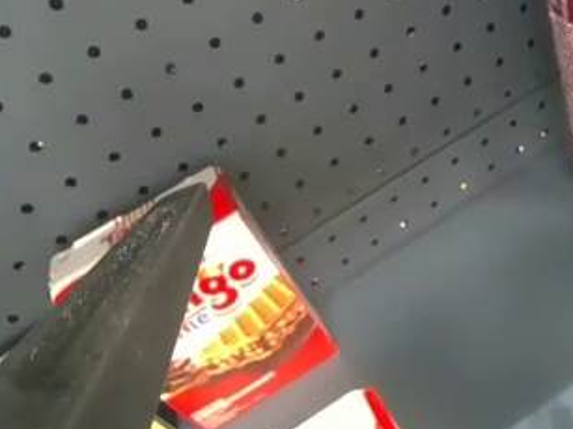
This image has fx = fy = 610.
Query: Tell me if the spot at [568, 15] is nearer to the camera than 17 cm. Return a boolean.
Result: false
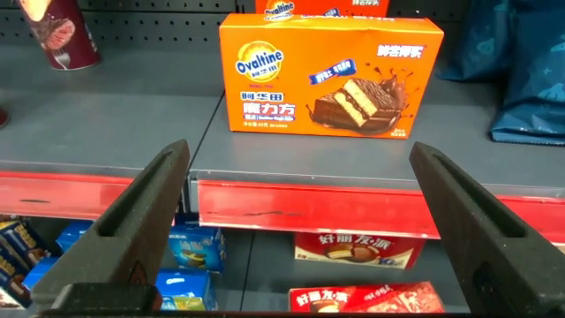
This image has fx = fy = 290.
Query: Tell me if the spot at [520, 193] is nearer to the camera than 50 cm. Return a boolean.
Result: true
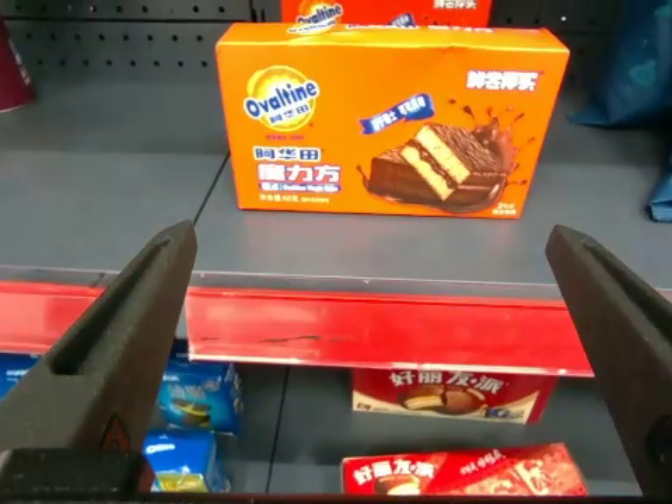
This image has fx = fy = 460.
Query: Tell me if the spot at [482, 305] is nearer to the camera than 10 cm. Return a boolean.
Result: false
